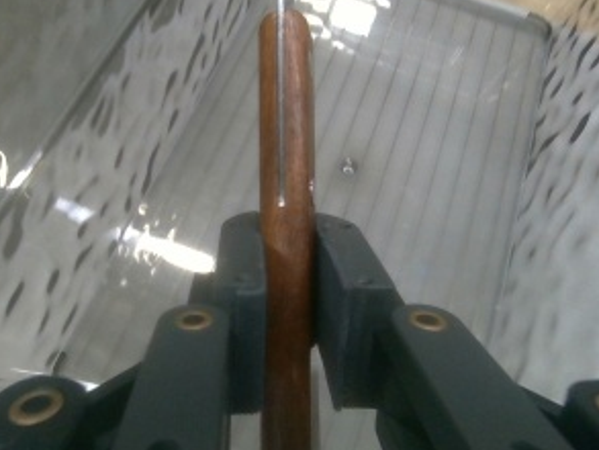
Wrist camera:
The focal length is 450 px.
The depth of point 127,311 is 16 cm.
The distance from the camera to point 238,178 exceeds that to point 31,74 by 4 cm.
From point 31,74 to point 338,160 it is 13 cm.
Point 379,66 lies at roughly 22 cm from the camera.
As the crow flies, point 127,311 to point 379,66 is 16 cm.
